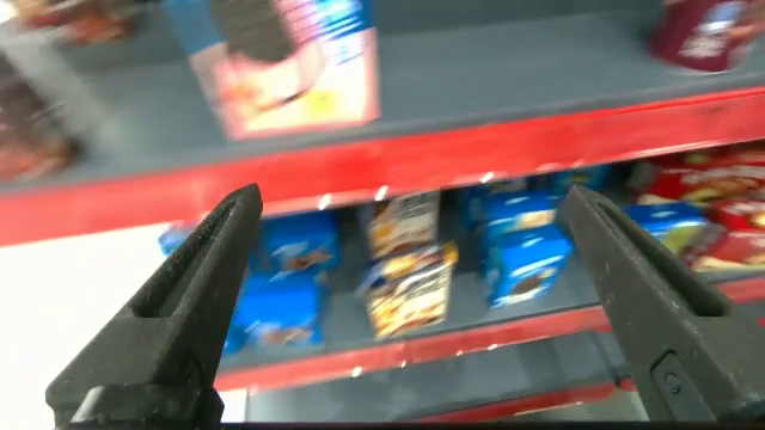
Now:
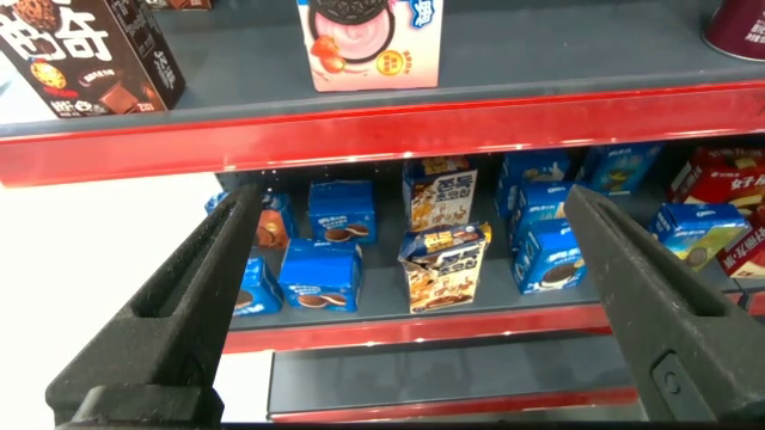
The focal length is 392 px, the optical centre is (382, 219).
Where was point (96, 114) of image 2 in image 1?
out of view
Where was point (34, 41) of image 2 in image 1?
out of view
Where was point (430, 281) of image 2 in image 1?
[398, 307]
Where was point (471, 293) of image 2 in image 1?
[442, 312]
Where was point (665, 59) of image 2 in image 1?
[611, 76]
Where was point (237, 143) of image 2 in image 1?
[159, 199]
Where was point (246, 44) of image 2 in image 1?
[168, 82]
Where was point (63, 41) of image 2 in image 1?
out of view
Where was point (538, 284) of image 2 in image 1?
[507, 297]
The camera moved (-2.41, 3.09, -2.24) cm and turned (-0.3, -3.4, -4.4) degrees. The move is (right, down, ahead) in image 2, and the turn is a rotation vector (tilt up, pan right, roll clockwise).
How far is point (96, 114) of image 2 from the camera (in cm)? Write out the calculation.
Same point in image 1: out of view, so can't triangulate
Estimated depth ≈ 28.6 cm
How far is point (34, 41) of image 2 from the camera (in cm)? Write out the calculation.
Same point in image 1: out of view, so can't triangulate
Estimated depth ≈ 24.4 cm
